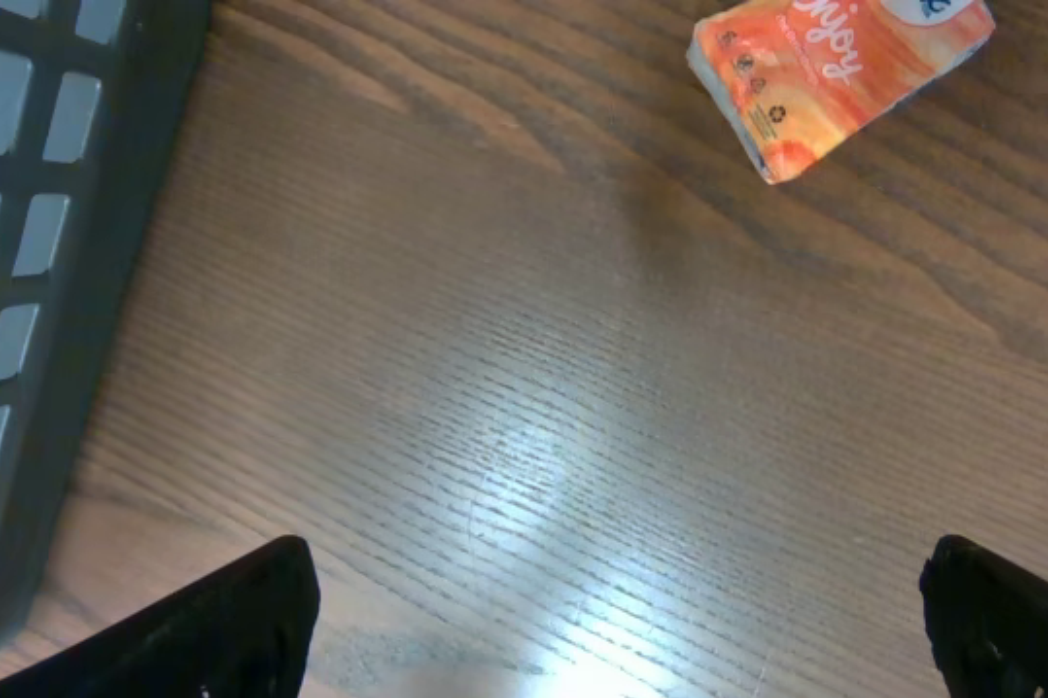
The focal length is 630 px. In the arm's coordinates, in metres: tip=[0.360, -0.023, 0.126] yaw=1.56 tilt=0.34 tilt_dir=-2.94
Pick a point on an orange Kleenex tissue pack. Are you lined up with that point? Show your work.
Orange Kleenex tissue pack: pixel (805, 65)
Spot straight below the gripper: (638, 398)
Error right in the image ≈ 0.046 m
Error up in the image ≈ 0.105 m
Image right, in the arm's axes = (cos(yaw), sin(yaw)) = (cos(1.56), sin(1.56)) = (0.011, 1.000)
Image up, in the arm's axes = (-sin(yaw), cos(yaw)) = (-1.000, 0.011)
Move = error right * image right + error up * image up = 0.046 * (0.011, 1.000) + 0.105 * (-1.000, 0.011) = (-0.104, 0.047) m
Goal = tip + move = (0.360, -0.023) + (-0.104, 0.047) = (0.256, 0.024) m
Length of the move = sqrt((-0.104)^2 + 0.047^2) = 0.114 m
Lined up (within 0.02 m)? 0.114 >= 0.02, so no
